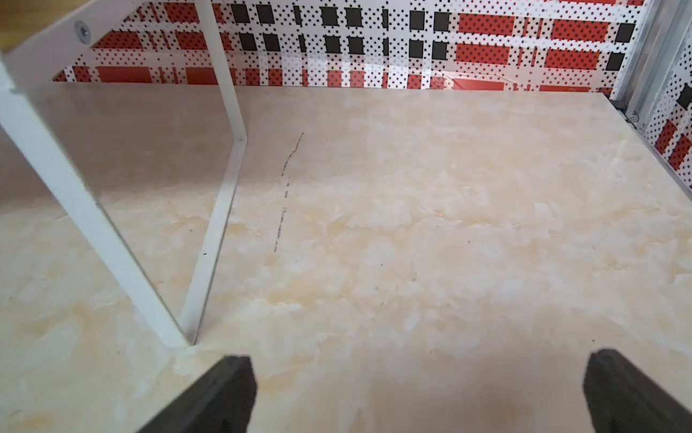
From this vantage point, how far off is the spot at pixel (349, 74)?
A: 32.6 in
B: 56.2 in
C: 97.0 in
D: 18.9 in
D: 18.9 in
Could you check which is nearer to the camera, the spot at pixel (135, 82) or the spot at pixel (347, 39)?
A: the spot at pixel (347, 39)
B: the spot at pixel (135, 82)
A: the spot at pixel (347, 39)
which one is more distant the spot at pixel (159, 99) or the spot at pixel (450, 415)
A: the spot at pixel (450, 415)
B: the spot at pixel (159, 99)
B: the spot at pixel (159, 99)
Depth reading at the spot at pixel (573, 121)?
A: 8.6 in
B: 14.6 in
C: 24.9 in
B: 14.6 in
Tell me how far into the scene the spot at pixel (153, 47) sits, measured from the camera.
A: 20.2 in
B: 71.6 in
C: 10.7 in
D: 38.0 in
A: 20.2 in
